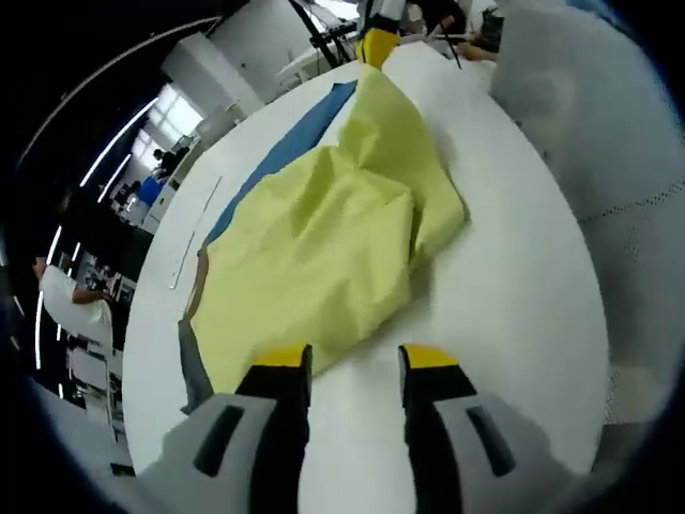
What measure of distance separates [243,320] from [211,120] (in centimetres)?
301.2

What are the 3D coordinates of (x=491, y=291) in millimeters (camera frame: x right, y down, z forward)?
(88, 25, 122)

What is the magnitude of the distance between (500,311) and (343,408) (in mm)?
121

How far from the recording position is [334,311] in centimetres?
13.0

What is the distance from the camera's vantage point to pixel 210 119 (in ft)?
6.675

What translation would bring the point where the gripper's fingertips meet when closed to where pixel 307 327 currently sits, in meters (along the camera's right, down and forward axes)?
(-0.025, -0.005, 0.006)

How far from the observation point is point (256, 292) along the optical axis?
19.8cm

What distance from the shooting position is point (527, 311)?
105 millimetres

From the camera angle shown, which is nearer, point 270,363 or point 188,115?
point 270,363

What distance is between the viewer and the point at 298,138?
342mm

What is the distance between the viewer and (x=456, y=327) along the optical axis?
12.3 centimetres

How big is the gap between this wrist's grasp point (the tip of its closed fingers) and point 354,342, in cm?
1.4

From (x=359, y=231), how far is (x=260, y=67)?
488.9cm

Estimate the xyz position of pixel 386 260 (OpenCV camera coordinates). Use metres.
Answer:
(0.021, 0.005, 0.138)

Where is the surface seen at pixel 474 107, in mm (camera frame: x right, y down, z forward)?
(149, -176, 203)

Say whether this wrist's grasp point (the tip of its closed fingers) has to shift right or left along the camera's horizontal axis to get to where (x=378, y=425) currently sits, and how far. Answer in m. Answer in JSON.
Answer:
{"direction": "right", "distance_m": 0.019}

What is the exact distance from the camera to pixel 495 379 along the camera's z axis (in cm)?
9.6

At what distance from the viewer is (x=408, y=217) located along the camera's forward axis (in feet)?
0.470

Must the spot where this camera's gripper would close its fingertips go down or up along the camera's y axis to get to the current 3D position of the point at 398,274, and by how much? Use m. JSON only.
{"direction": "up", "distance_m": 0.037}

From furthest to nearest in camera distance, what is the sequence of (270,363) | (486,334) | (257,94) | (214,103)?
(257,94) → (214,103) → (486,334) → (270,363)

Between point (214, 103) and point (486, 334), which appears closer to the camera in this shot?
point (486, 334)

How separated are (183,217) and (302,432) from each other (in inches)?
26.05

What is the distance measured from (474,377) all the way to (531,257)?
0.086 meters

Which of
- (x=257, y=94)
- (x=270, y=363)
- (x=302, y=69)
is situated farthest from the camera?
(x=257, y=94)

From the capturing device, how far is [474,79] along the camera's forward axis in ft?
0.764

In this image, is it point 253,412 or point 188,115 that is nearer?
point 253,412

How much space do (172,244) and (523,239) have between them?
0.681m
